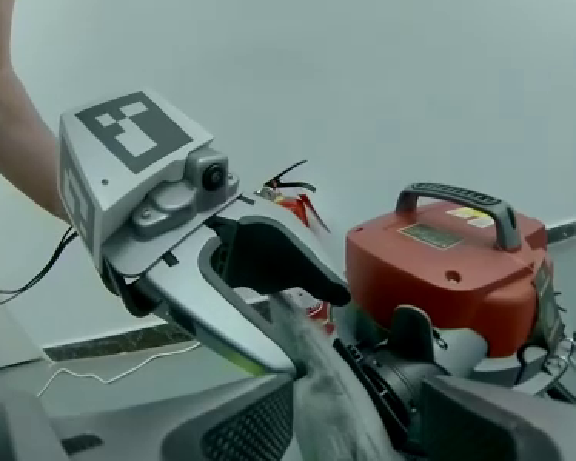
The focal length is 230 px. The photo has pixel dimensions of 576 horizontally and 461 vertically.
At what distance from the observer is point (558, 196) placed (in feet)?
1.86

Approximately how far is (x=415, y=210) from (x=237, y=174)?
46.1 centimetres

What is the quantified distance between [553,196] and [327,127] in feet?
3.23

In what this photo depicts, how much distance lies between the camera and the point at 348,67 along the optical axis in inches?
19.95

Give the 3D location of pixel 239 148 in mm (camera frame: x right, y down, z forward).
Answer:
(-124, -202, 585)

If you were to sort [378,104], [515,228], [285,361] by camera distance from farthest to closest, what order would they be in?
[378,104] > [515,228] > [285,361]

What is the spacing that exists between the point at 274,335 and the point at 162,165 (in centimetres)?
10.6

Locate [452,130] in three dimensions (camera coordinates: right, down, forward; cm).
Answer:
(44.7, -30.8, 53.8)

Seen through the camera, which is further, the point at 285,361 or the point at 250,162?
the point at 250,162

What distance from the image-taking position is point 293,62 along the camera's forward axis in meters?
0.51

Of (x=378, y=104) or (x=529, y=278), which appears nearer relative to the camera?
(x=529, y=278)

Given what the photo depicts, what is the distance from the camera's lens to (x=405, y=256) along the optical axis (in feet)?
0.56

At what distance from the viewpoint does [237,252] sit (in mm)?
176

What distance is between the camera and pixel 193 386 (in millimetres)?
602

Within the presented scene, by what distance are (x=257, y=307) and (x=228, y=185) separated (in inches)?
25.98

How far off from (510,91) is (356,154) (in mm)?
566

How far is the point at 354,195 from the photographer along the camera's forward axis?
0.62 m

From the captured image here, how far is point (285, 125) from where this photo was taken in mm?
565

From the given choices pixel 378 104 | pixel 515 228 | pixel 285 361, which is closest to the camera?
pixel 285 361

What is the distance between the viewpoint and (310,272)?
0.530ft

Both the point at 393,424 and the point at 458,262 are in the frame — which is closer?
the point at 393,424

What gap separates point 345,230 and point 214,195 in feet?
1.78

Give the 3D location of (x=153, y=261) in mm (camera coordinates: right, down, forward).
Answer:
(-69, 14, 116)
